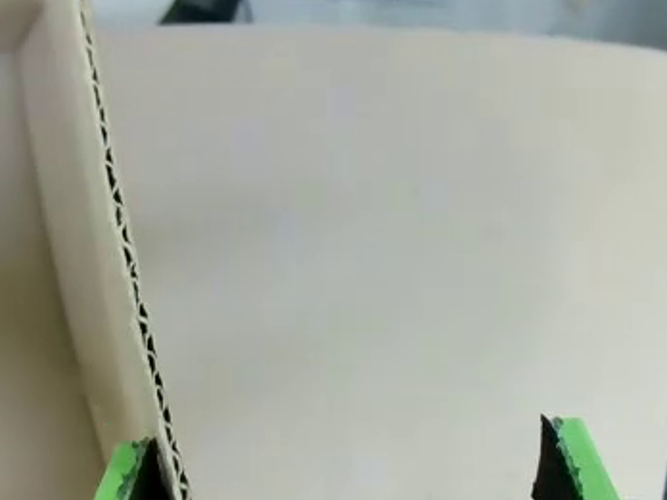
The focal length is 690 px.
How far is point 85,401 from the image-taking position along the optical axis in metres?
0.324

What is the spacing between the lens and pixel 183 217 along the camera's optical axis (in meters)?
0.342

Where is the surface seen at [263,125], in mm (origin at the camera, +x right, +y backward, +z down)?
(-36, -358, -65)

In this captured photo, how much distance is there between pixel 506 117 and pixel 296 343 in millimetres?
201

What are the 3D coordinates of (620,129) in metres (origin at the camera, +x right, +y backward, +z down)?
(0.219, -0.500, -0.094)

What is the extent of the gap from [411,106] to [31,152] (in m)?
0.215

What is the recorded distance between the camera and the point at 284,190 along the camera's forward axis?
14.50 inches

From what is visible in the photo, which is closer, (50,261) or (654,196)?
(50,261)

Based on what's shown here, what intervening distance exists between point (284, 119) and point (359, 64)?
5.7cm

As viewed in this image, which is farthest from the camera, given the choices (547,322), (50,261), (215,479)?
(547,322)

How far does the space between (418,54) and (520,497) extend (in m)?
0.328

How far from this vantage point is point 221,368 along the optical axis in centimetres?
36.1

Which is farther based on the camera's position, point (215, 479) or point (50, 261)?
point (215, 479)

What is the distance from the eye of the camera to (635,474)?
570 millimetres

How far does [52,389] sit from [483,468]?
0.299 m

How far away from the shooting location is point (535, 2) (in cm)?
153.1

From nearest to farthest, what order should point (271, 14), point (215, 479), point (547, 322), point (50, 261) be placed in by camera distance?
point (50, 261) < point (215, 479) < point (547, 322) < point (271, 14)

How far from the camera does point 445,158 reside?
41.9 cm

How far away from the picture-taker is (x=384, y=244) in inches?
15.91

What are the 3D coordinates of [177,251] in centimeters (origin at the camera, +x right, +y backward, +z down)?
(-7.8, -34.3, 0.1)

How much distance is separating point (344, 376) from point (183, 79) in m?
0.189

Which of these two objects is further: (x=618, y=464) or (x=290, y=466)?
(x=618, y=464)

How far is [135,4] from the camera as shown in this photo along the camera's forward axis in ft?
3.562
